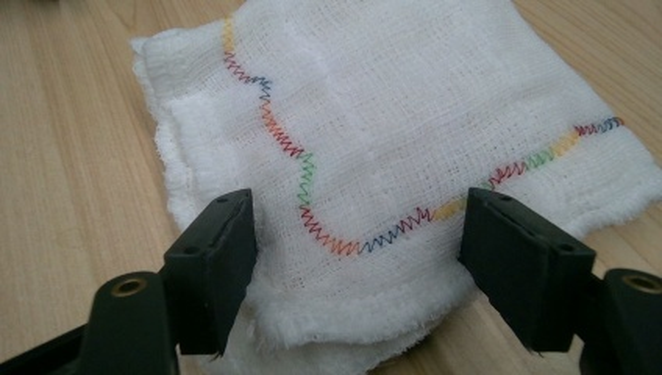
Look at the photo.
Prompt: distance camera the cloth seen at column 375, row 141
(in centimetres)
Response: 9.6 cm.

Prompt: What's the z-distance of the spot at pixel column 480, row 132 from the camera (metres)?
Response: 0.094 m.

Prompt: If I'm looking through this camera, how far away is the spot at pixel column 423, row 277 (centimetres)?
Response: 8.8 cm.

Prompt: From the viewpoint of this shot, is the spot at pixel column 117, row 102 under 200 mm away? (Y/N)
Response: Y.

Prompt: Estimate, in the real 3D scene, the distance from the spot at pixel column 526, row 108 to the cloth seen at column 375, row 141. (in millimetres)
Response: 56 mm.

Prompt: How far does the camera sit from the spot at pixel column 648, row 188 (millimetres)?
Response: 96 mm.

